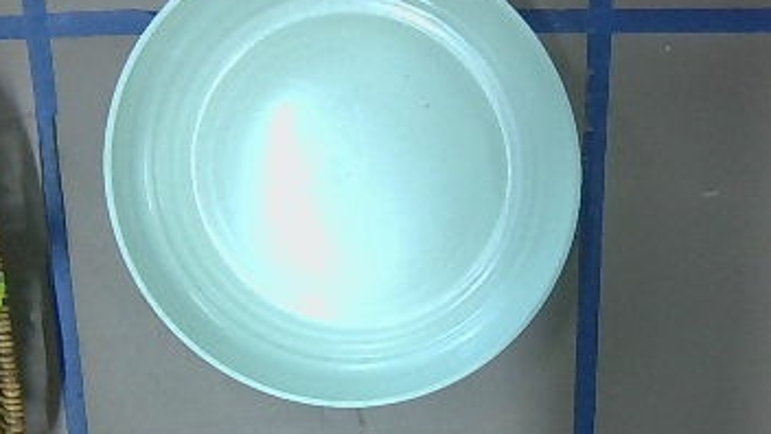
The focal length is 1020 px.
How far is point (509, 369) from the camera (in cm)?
47.2
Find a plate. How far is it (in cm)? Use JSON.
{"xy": [344, 147], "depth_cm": 44.0}
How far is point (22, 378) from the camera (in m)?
0.48
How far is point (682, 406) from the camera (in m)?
0.47
